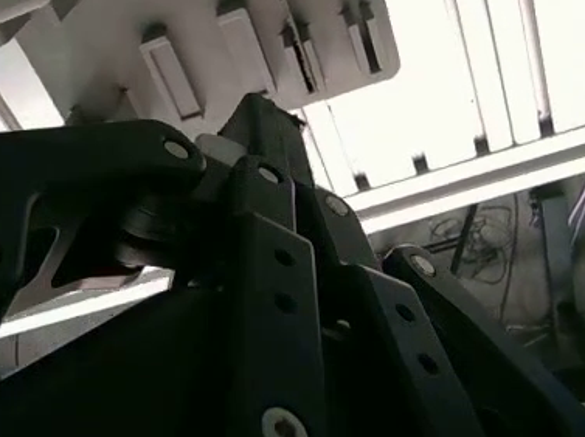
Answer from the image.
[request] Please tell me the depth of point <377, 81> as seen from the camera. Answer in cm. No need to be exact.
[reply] around 37cm
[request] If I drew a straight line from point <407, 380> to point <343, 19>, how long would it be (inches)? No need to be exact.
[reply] around 11in
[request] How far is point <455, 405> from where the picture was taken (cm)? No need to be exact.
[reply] around 9cm
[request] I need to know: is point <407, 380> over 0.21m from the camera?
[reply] no
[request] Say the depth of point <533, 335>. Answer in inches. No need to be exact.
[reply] around 68in
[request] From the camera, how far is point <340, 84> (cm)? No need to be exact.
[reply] around 37cm
